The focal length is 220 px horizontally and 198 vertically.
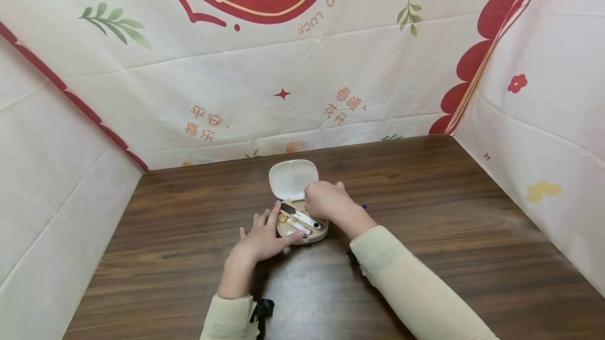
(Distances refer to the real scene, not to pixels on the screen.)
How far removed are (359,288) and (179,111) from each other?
59.7 cm

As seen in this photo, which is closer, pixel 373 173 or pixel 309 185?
pixel 309 185

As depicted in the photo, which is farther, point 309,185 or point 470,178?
point 470,178

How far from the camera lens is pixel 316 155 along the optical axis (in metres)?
0.709

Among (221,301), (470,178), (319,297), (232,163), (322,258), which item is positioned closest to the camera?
(221,301)

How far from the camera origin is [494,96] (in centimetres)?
50.6

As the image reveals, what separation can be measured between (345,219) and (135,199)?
617 millimetres

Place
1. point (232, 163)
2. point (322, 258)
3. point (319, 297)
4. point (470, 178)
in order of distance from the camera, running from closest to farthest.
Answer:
point (319, 297) < point (322, 258) < point (470, 178) < point (232, 163)

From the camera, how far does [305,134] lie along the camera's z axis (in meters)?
0.676

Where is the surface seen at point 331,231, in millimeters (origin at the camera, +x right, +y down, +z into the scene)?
(88, 159, 518)

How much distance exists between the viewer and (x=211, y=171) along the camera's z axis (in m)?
0.710

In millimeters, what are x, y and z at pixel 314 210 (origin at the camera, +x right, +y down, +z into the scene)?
(40, 87, 431)

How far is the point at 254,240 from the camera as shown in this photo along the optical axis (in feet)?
1.397

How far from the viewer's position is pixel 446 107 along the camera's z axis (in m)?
0.647

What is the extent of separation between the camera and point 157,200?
0.643 m

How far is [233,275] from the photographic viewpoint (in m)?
0.374

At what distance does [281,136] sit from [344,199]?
34.5 centimetres

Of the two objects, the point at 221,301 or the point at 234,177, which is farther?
the point at 234,177

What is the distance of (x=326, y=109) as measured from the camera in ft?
2.033

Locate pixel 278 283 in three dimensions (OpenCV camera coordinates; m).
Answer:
(-0.030, 0.260, 0.463)

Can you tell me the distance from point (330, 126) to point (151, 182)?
0.586 metres

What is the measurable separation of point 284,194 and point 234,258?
8.10 inches

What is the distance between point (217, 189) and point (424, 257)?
545 millimetres
